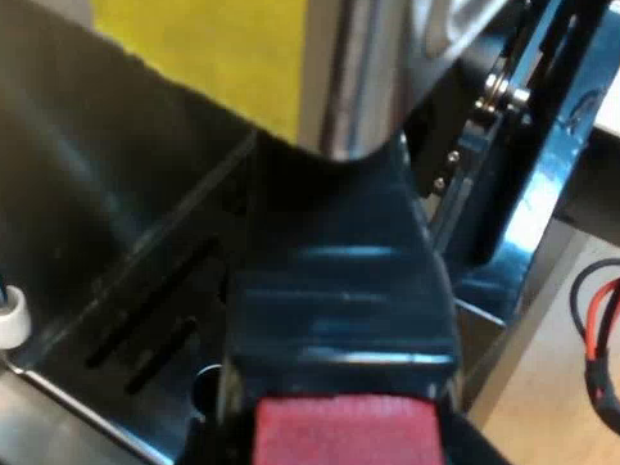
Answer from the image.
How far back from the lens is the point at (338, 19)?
2.6 inches
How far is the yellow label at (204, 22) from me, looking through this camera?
3.0 inches
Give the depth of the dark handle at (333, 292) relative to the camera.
3.3 inches
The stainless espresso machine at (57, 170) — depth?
8.6 inches
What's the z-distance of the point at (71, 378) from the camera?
9.5 inches
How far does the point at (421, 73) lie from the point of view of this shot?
3.0 inches
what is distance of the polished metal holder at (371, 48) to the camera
2.7 inches
